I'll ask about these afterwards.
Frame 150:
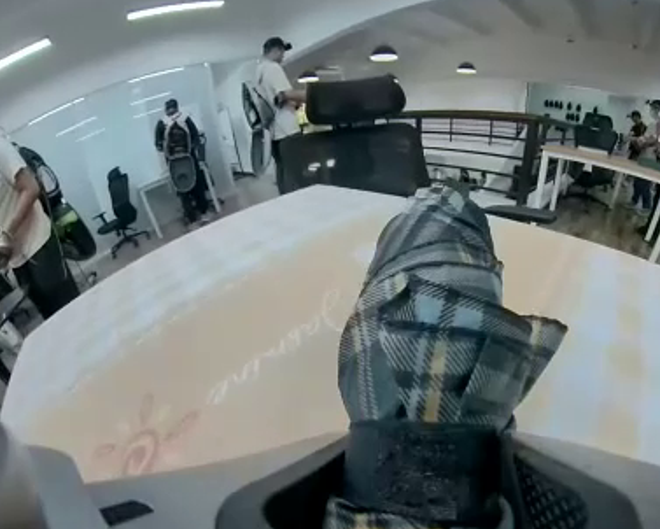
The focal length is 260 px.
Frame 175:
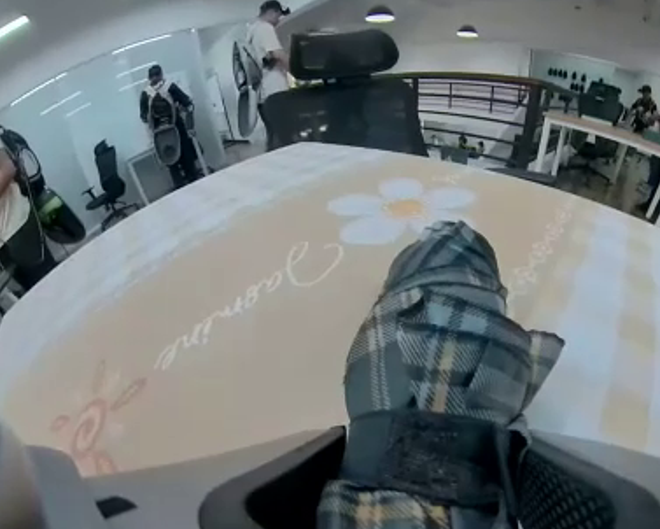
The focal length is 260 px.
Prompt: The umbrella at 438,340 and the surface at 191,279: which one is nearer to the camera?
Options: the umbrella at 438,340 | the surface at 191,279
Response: the umbrella at 438,340

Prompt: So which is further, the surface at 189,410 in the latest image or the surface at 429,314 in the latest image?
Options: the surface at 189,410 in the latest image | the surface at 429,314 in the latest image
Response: the surface at 189,410 in the latest image

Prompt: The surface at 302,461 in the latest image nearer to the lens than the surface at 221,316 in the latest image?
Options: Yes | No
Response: Yes

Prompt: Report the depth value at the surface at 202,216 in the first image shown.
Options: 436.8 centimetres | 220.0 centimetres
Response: 436.8 centimetres

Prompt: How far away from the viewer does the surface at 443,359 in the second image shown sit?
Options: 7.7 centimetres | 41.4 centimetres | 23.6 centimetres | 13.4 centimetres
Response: 7.7 centimetres

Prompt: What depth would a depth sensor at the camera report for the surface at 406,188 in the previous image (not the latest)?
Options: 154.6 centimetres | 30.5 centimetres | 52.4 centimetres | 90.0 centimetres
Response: 90.0 centimetres

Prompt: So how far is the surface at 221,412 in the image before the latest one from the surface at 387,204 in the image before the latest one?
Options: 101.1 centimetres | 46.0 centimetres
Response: 46.0 centimetres

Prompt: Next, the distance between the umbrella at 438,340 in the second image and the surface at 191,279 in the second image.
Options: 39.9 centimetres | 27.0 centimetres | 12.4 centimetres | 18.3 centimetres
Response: 27.0 centimetres

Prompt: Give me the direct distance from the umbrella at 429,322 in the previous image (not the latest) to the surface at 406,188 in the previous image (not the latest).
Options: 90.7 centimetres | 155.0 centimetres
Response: 90.7 centimetres

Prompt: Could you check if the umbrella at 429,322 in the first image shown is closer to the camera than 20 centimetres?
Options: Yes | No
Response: Yes

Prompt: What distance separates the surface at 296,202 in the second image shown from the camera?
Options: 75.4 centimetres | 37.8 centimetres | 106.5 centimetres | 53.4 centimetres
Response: 37.8 centimetres

